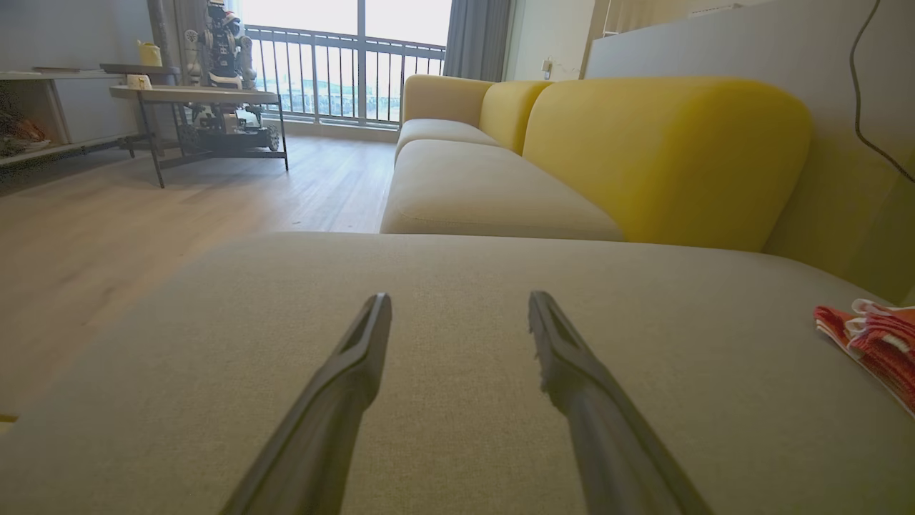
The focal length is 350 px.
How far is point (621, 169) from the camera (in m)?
0.925
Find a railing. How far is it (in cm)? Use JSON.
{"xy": [303, 58], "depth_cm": 359.2}
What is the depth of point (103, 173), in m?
1.897
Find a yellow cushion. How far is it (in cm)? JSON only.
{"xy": [510, 99], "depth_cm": 200.0}
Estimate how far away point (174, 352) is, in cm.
28.0
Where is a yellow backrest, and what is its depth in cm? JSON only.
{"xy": [678, 149], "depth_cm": 74.4}
